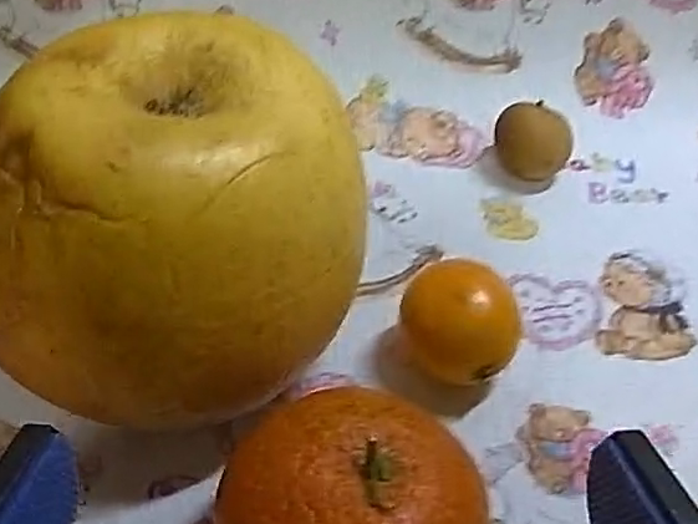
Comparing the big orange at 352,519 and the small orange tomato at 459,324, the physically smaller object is the small orange tomato.
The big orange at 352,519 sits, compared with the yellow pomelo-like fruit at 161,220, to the right in the photo.
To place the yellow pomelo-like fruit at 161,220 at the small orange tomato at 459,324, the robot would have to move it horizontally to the right in the image.
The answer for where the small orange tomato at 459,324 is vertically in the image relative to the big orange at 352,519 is up.
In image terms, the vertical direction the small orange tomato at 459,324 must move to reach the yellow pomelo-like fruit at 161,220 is up.
